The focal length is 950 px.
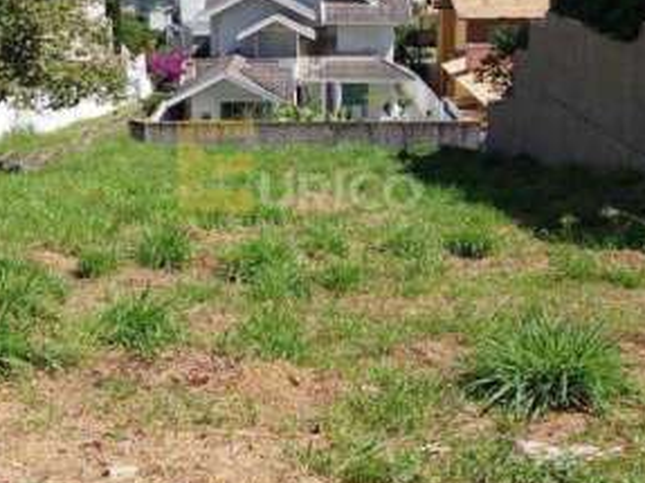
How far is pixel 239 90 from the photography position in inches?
1344

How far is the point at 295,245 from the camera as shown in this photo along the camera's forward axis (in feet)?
25.1

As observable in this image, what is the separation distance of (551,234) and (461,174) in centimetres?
703

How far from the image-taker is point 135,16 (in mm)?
76365

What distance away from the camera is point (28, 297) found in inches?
218

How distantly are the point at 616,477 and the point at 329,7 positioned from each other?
145 feet

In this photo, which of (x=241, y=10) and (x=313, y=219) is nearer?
(x=313, y=219)

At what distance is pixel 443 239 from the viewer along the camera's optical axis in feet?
26.2

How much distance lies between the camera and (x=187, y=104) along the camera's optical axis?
3439 cm

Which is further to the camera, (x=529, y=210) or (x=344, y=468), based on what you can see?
(x=529, y=210)

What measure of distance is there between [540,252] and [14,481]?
16.7ft

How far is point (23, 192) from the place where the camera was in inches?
391

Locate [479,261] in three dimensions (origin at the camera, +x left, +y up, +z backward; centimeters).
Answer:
(-125, -15, -760)

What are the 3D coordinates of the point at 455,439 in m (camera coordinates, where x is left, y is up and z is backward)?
(-0.58, -0.86, -4.23)

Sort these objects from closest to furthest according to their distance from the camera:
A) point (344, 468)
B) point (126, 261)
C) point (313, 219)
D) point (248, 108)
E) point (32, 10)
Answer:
point (344, 468) < point (126, 261) < point (313, 219) < point (32, 10) < point (248, 108)

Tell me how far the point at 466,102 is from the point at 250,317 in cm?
3343

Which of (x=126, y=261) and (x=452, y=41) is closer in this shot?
(x=126, y=261)

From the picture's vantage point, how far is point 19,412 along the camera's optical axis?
4385 mm

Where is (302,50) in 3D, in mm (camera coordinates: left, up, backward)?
(999, 9322, -45535)

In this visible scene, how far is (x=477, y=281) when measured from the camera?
6.90 meters

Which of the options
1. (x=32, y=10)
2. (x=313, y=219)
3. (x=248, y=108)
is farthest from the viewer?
(x=248, y=108)

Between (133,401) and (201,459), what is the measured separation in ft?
2.46

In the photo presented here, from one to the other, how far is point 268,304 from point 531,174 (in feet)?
32.7
